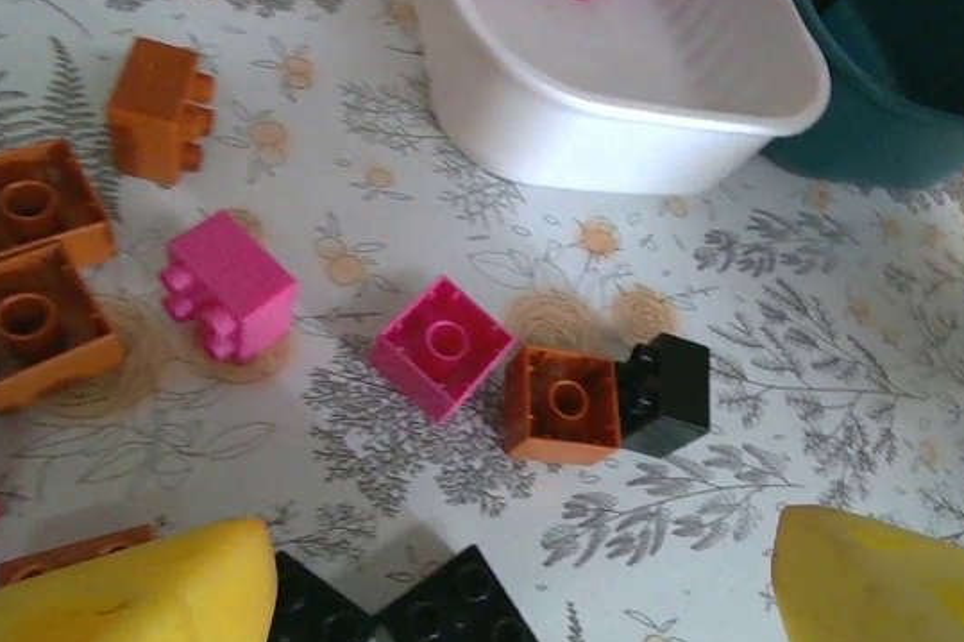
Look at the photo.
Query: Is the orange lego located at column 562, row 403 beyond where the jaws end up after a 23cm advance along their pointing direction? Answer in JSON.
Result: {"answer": false}
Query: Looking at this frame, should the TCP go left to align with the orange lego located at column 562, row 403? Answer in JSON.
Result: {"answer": false}
